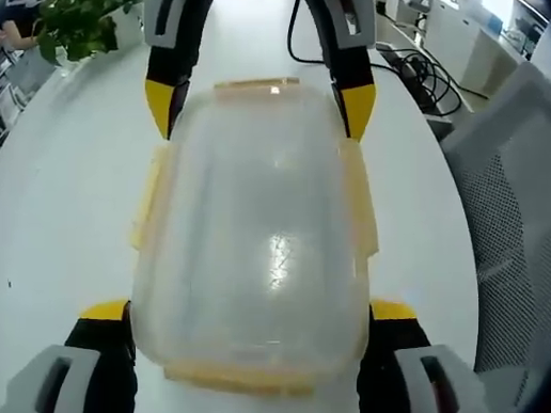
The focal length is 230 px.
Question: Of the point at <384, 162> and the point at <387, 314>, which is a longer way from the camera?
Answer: The point at <384, 162>

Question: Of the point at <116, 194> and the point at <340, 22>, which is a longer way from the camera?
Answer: The point at <116, 194>

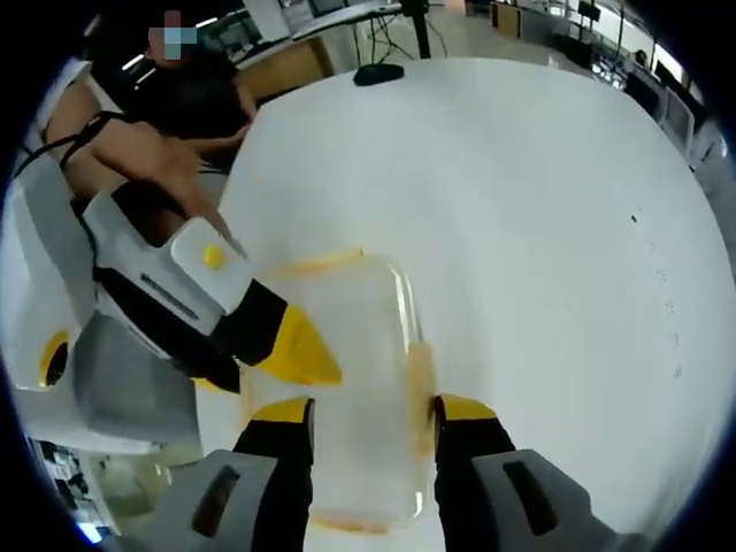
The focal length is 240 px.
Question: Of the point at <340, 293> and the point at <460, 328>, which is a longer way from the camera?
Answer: The point at <340, 293>

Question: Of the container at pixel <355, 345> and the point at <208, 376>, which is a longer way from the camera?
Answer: The container at pixel <355, 345>

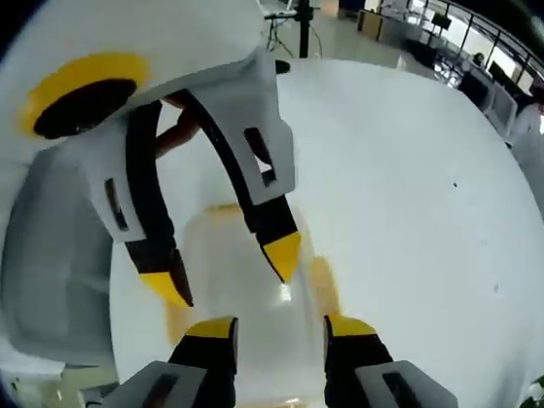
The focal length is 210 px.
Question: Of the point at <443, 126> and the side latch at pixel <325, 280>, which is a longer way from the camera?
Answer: The point at <443, 126>

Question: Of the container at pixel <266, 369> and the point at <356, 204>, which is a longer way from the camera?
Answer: The point at <356, 204>

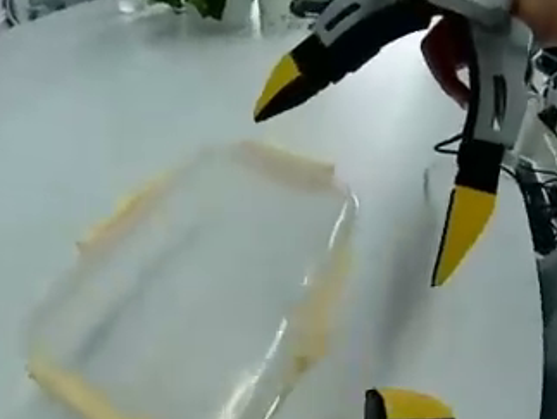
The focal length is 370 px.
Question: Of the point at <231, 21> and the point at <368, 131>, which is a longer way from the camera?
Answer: The point at <231, 21>

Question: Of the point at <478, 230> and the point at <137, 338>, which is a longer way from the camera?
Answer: The point at <137, 338>

